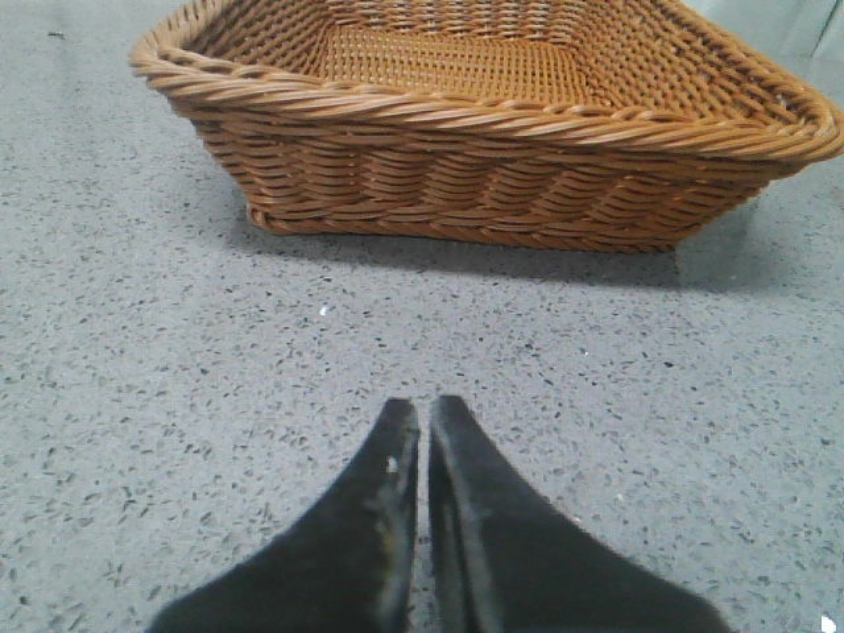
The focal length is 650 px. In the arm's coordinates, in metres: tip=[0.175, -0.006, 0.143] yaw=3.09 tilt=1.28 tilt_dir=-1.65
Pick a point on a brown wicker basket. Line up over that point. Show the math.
Brown wicker basket: pixel (503, 157)
Spot straight below the gripper: (394, 596)
Error right in the image: about 0.026 m
Error up in the image: about 0.122 m
Image right, in the arm's axes = (cos(yaw), sin(yaw)) = (cos(3.09), sin(3.09)) = (-0.999, 0.052)
Image up, in the arm's axes = (-sin(yaw), cos(yaw)) = (-0.052, -0.999)
Move = error right * image right + error up * image up = 0.026 * (-0.999, 0.052) + 0.122 * (-0.052, -0.999) = (-0.032, -0.121) m
Target = tip + move = (0.175, -0.006) + (-0.032, -0.121) = (0.143, -0.127) m
Distance to move = sqrt((-0.032)^2 + (-0.121)^2) = 0.125 m
Lined up to begin with (within 0.02 m)? 0.125 >= 0.02, so no
